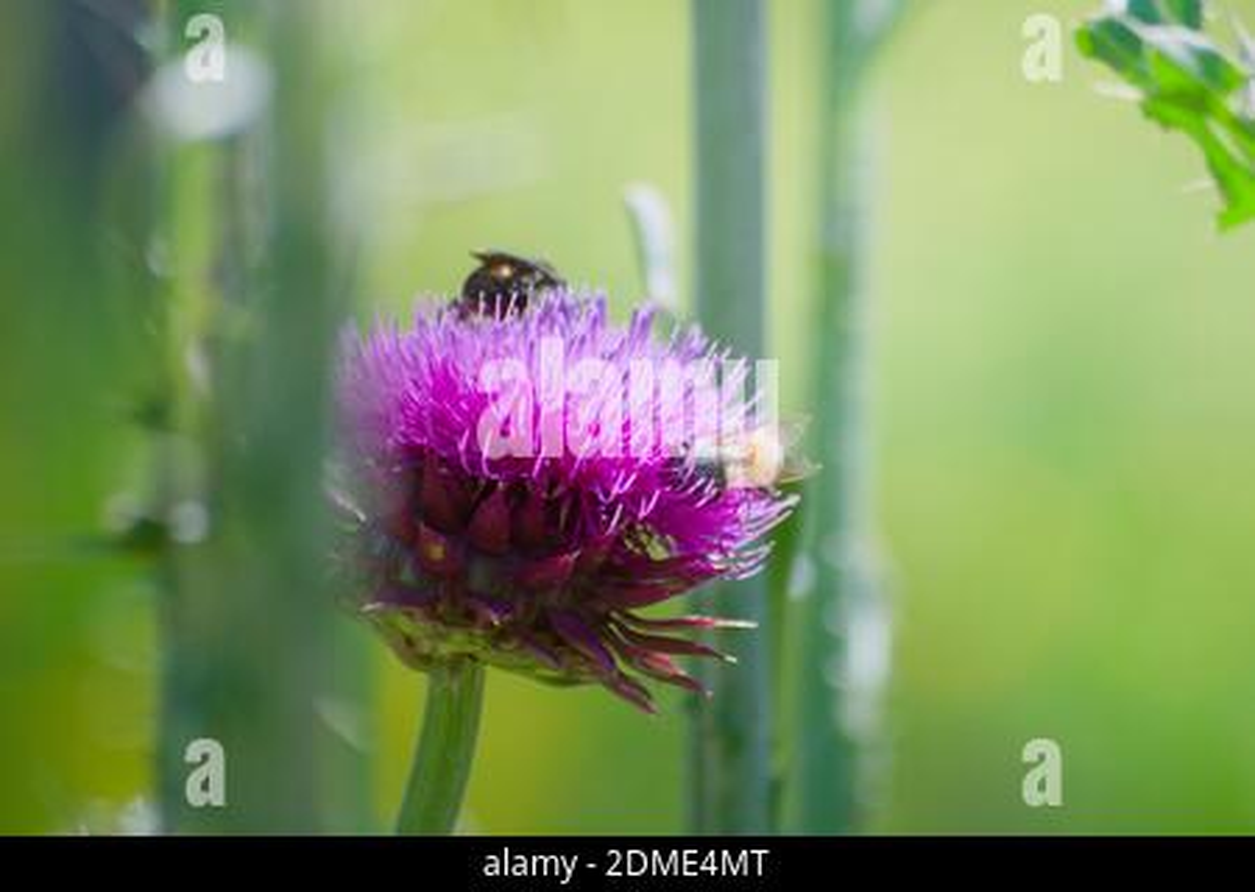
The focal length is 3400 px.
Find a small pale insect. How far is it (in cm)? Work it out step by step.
Position in the image: (754, 458)
Edge pixels: (687, 461), (810, 461)
Size in pixels = 810 - 687 = 123 px
True size ≈ 1.4 cm
Distance from the camera = focal length * true size / size in pixels = 3400 * 1.4 / 123 = 38.7 cm
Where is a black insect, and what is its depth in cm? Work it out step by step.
Position in the image: (506, 282)
Edge pixels: (461, 294), (556, 271)
Size in pixels = sqrt((556 - 461)^2 + (294 - 271)^2) = 98 px
True size ≈ 1.1 cm
Distance from the camera = focal length * true size / size in pixels = 3400 * 1.1 / 98 = 38.2 cm
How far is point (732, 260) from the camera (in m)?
0.408
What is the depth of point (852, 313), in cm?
49.6
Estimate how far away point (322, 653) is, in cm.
32.8
